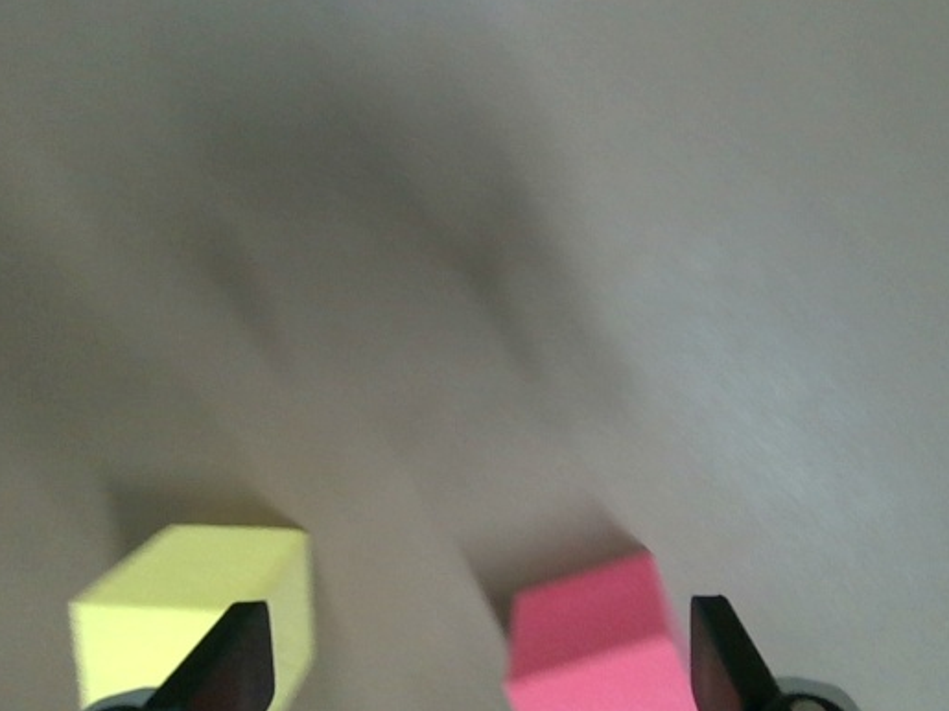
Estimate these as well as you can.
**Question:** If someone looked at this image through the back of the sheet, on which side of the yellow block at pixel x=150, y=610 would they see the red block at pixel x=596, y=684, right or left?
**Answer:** Left

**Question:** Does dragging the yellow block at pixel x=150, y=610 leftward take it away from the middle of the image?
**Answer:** Yes

